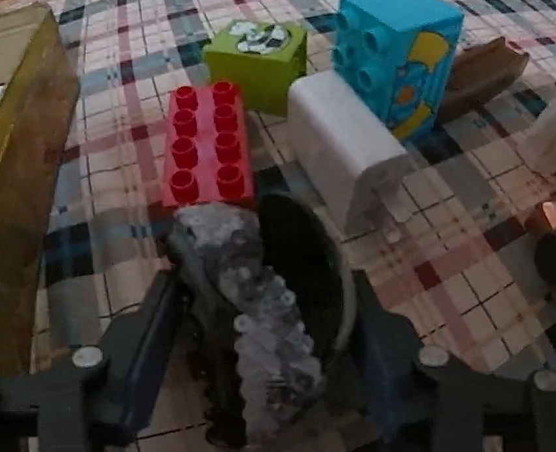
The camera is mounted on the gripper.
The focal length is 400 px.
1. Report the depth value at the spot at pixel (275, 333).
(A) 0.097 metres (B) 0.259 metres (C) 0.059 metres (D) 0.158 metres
(A) 0.097 metres
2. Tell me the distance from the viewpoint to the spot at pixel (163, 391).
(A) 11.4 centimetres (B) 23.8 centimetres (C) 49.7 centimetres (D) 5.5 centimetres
(A) 11.4 centimetres
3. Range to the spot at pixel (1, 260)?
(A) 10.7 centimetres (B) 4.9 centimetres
(A) 10.7 centimetres
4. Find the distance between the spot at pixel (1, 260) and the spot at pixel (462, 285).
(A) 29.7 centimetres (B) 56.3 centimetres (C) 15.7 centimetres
(C) 15.7 centimetres
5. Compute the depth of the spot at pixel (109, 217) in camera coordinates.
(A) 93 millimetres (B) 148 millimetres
(B) 148 millimetres
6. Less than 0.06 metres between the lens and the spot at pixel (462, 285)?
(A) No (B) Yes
(A) No
